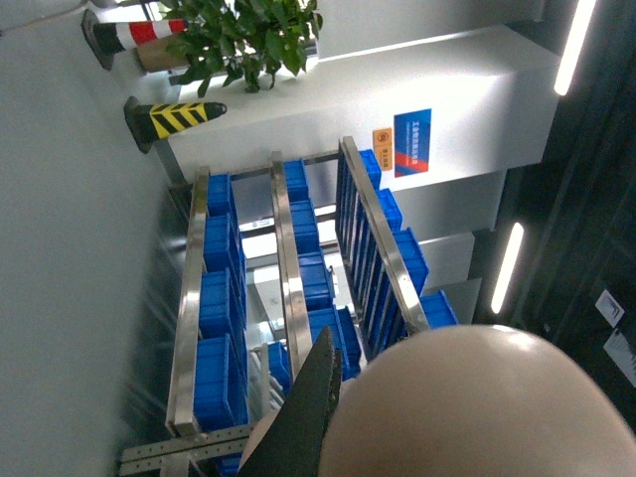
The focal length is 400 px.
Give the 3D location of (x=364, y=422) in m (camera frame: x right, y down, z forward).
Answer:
(0.007, 0.032, 0.072)

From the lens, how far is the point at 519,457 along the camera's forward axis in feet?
0.202

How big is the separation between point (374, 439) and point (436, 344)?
2.3 centimetres

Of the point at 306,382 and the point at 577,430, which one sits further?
the point at 306,382

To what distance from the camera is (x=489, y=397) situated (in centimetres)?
6.9

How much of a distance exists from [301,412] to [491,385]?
1.39 inches

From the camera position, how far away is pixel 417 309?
185.5 cm

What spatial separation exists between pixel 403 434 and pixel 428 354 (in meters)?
0.017

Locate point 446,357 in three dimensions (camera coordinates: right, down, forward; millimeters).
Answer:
(23, 21, 77)

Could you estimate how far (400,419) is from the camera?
6.9 centimetres

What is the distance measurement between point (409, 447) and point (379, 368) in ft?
0.059

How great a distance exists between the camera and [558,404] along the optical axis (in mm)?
66

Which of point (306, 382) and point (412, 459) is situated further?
point (306, 382)

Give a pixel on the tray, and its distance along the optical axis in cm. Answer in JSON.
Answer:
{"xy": [467, 407], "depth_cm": 6.8}

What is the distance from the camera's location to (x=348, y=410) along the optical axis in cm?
7.6

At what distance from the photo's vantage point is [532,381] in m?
0.070

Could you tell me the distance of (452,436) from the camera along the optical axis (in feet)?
0.213
